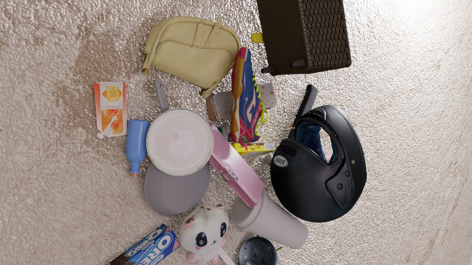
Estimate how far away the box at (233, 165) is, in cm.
87.3
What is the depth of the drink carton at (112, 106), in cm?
74.4
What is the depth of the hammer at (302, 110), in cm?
110.4
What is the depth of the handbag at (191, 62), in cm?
82.0
